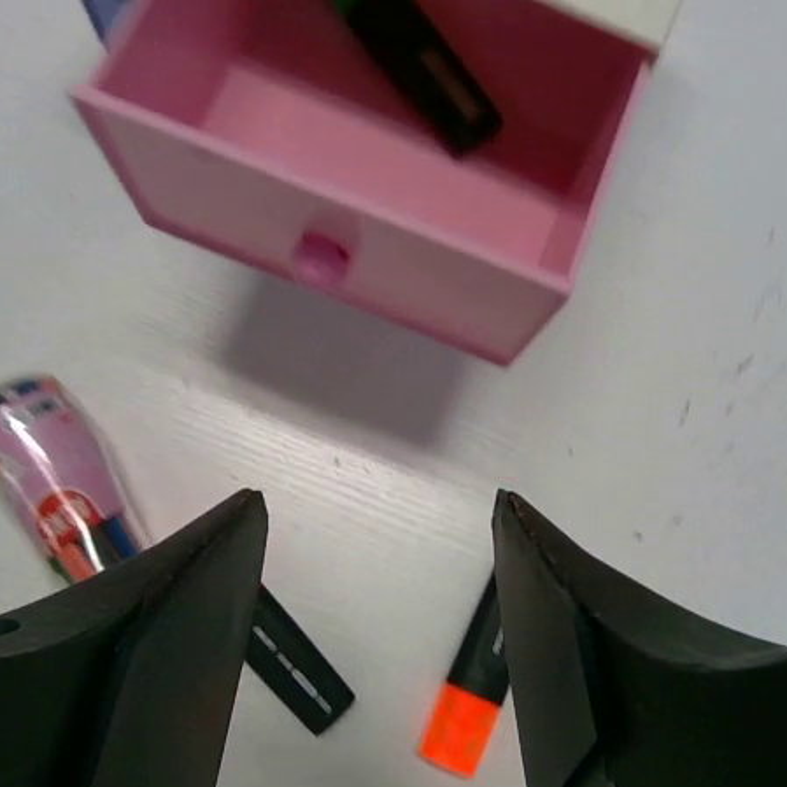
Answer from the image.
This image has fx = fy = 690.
Forward gap along the approach axis between gripper tips and the pink drawer @ (237, 83)? No need to be exact.

About 8 inches

What direction, left or right, puts the gripper in line with the orange-capped black marker @ (467, 710)?

Right

can u tell if the pink drawer @ (237, 83) is left or right of gripper

Left

Does the TCP fall short of the orange-capped black marker @ (467, 710) after 1 inch along its heading? Write 1 for yes and 0 for no.

0

